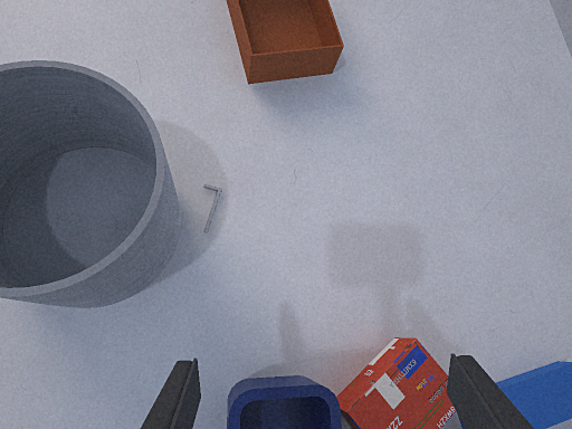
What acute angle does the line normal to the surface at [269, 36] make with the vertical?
around 0 deg
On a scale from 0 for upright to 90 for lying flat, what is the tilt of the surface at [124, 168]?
around 90 deg
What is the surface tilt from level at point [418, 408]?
around 0 deg
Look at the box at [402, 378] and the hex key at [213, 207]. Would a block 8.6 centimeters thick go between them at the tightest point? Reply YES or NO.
YES
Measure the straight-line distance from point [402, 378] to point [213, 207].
around 17.1 centimeters
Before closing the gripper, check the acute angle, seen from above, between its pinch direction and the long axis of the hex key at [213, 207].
around 75 deg
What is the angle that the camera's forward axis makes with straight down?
around 19 deg
